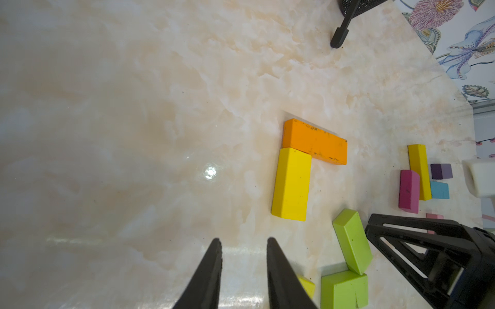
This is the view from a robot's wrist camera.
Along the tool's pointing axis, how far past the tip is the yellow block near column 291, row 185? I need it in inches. ~2.6 inches.
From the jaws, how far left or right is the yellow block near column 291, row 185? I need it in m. 0.042 metres right.
